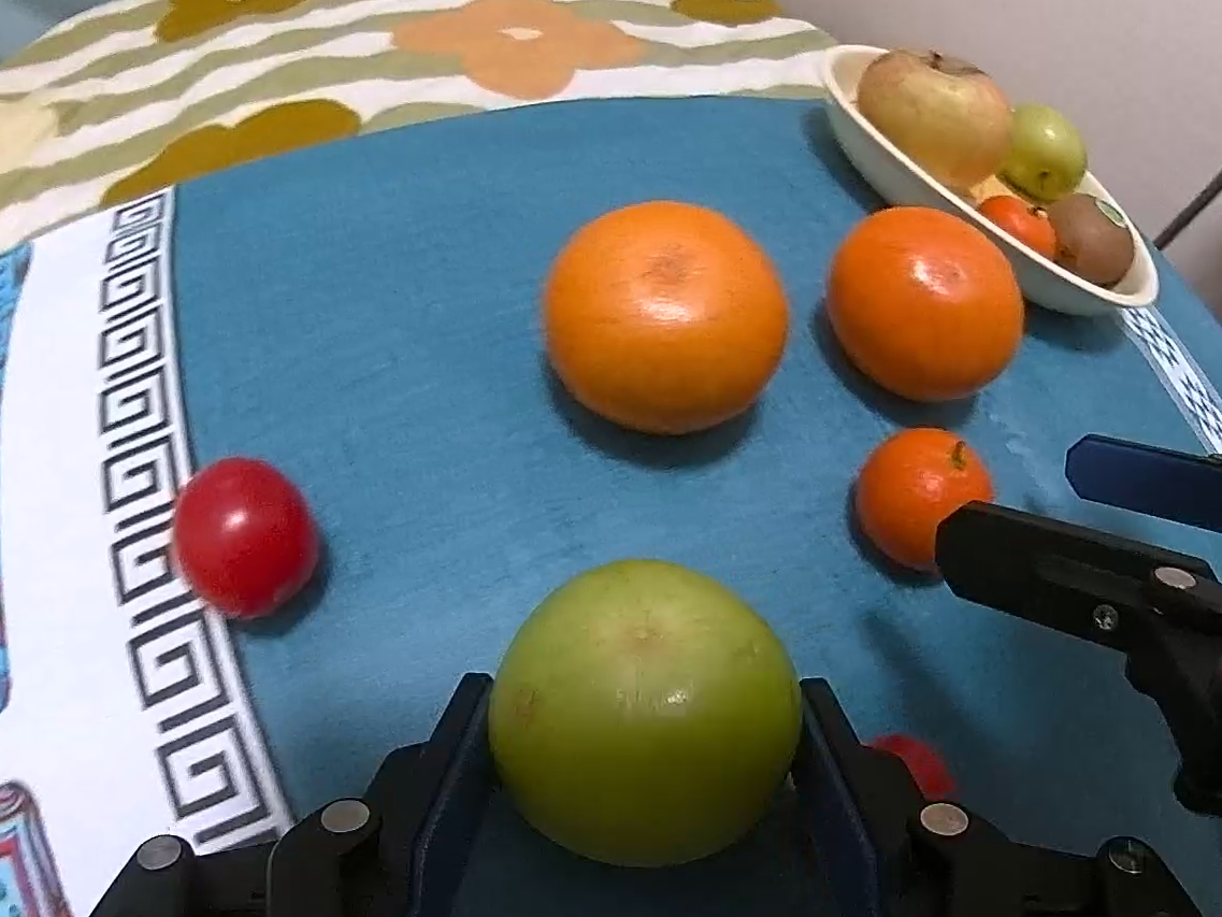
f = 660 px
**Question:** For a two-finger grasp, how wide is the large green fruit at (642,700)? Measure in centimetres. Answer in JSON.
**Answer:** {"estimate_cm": 4.7}

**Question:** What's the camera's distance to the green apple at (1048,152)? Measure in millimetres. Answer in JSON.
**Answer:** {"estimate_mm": 265}

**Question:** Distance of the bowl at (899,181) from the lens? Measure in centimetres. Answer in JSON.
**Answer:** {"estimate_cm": 22.1}

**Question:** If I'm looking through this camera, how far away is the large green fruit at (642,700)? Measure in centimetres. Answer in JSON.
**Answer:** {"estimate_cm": 8.9}

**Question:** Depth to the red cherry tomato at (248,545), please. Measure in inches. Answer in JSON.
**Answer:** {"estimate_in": 4.2}

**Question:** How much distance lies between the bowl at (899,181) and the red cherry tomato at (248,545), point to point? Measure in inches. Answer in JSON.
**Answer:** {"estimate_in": 9.8}

